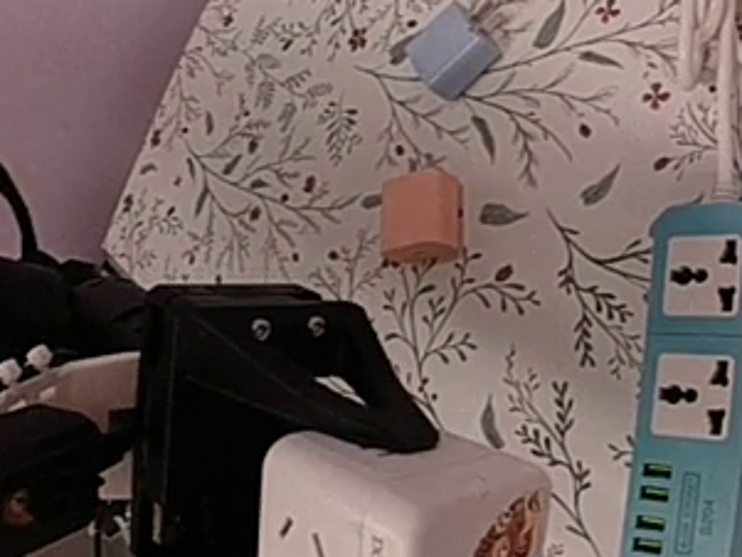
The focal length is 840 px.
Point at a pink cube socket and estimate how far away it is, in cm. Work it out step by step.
Position in the image: (420, 215)
Edge pixels: (422, 171), (422, 260)
Size in pixels = 260 − 171 = 89 px
Physical size ≈ 4.8 cm
Distance = focal length × physical size ÷ size in pixels = 840 × 4.8 ÷ 89 = 45.3 cm
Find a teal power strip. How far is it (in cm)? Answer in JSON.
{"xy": [698, 449], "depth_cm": 31.9}
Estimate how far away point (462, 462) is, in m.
0.211
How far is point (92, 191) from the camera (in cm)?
74.4
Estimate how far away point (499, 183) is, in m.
0.454
